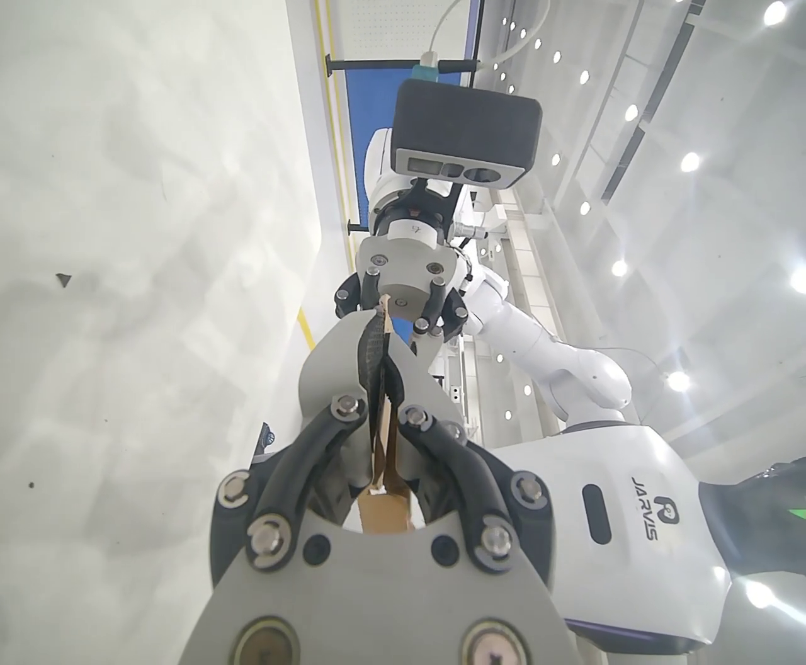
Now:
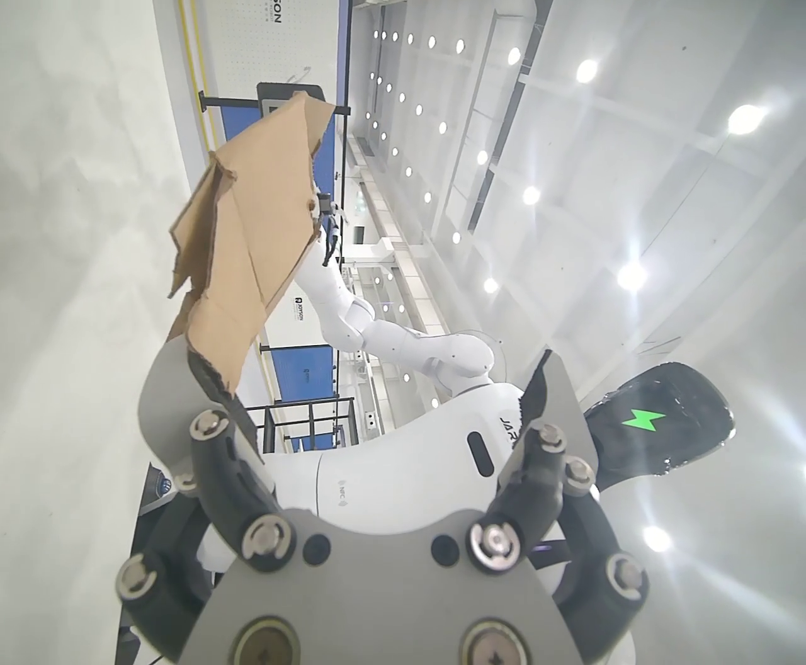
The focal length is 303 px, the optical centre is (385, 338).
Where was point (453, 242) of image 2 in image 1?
[579, 213]
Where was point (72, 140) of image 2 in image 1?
[197, 141]
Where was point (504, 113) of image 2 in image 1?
[666, 59]
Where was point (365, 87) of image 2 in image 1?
[495, 34]
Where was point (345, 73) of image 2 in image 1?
[475, 21]
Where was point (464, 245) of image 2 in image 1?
[593, 218]
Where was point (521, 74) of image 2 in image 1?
[690, 14]
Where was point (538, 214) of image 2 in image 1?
[697, 186]
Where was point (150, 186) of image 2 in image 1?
[275, 177]
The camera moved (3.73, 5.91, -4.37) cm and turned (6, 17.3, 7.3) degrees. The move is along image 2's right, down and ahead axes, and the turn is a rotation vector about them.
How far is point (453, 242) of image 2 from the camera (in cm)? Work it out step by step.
Match in image 1: (579, 213)
Lens distortion: small
With the camera's turn undone = (579, 213) rotated by (-6, -17.3, -7.3) degrees = (452, 247)
Parallax in y = 247 - 242 = 5 px, too small to triangulate
Depth by eye ≈ 611.2 cm
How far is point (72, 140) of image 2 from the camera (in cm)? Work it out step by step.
Match in image 1: (197, 141)
Lens distortion: too large to triangulate
Depth by eye ≈ 23.4 cm
